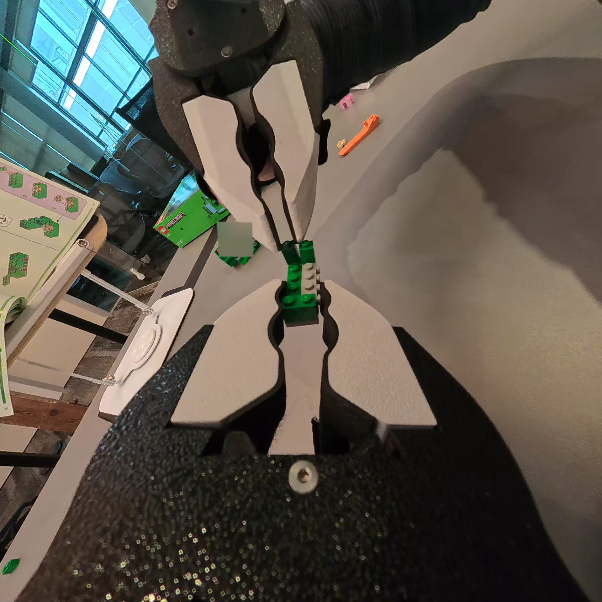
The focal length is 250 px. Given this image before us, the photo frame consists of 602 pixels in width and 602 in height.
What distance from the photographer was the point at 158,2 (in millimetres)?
136

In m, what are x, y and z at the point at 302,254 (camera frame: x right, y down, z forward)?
(0.001, -0.026, 0.139)

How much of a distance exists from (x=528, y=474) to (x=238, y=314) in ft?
0.525

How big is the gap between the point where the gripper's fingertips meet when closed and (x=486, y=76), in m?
0.359

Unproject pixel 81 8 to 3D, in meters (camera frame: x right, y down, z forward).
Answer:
(-2.908, -3.867, 3.344)

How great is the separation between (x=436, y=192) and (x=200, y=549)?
11.63 inches

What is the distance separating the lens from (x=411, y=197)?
264 millimetres

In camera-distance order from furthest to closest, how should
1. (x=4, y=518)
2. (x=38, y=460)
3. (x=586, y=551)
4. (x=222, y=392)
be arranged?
(x=4, y=518) → (x=38, y=460) → (x=586, y=551) → (x=222, y=392)

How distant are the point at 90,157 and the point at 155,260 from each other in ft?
10.668

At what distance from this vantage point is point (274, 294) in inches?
4.44

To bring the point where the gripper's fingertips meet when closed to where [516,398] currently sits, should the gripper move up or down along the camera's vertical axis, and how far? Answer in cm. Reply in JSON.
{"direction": "down", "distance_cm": 6.3}

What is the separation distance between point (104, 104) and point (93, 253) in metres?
5.794

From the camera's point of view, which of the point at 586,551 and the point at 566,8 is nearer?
the point at 586,551

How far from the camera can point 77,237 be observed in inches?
15.10

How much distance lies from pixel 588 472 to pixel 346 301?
0.134 metres

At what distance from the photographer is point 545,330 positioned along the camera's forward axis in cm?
14.8

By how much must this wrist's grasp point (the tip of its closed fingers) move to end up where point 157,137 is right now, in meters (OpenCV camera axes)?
(-0.667, -0.752, 1.034)

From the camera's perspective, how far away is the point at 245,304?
106 millimetres

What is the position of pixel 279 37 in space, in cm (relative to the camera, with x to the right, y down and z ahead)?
(-1.1, -14.0, 13.4)

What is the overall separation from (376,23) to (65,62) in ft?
19.993

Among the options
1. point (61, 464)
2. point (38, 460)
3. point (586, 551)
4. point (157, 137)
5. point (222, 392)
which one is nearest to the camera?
point (222, 392)

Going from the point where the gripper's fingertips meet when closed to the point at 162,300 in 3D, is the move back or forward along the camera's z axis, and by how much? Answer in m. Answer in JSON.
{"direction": "forward", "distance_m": 0.386}

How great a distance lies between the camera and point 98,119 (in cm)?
435.1

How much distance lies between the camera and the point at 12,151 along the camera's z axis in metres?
4.009

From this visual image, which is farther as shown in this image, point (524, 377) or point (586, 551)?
point (524, 377)

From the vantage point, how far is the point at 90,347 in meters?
3.117

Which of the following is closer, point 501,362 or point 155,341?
point 501,362
